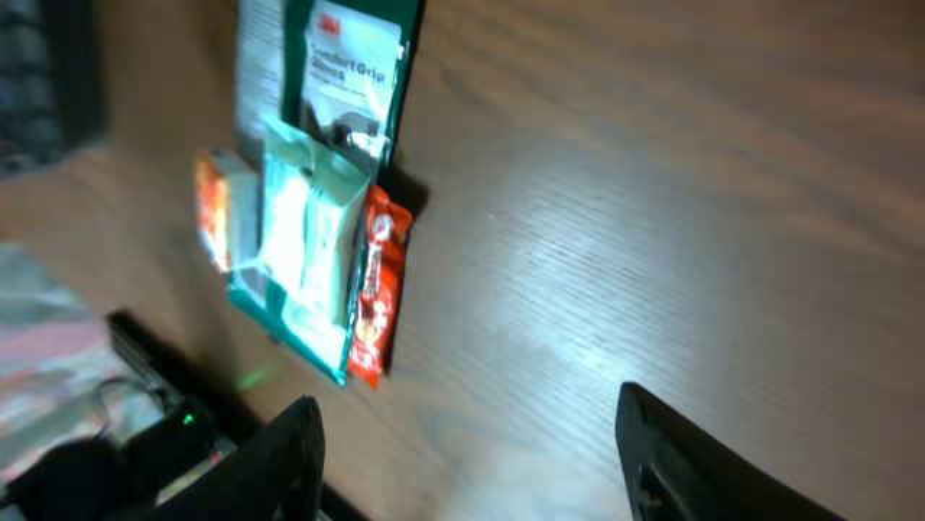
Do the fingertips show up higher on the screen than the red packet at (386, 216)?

No.

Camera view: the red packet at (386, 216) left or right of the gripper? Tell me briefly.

I'd say left.

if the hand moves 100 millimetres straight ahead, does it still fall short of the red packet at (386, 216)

Yes

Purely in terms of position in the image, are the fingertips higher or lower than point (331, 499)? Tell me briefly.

The fingertips are higher in the image.

